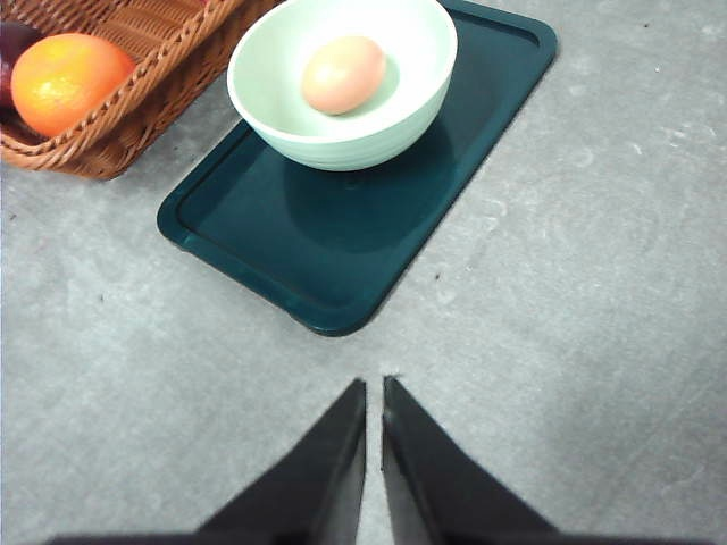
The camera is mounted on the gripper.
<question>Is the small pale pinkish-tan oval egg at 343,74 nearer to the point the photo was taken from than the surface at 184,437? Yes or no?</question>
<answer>No</answer>
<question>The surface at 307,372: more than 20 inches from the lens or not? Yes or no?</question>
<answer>No</answer>
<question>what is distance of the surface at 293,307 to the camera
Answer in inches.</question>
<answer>11.2 inches</answer>
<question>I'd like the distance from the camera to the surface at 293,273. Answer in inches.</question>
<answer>11.8 inches</answer>
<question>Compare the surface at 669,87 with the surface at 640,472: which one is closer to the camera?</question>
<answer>The surface at 640,472</answer>
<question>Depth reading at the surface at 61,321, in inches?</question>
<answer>12.3 inches</answer>
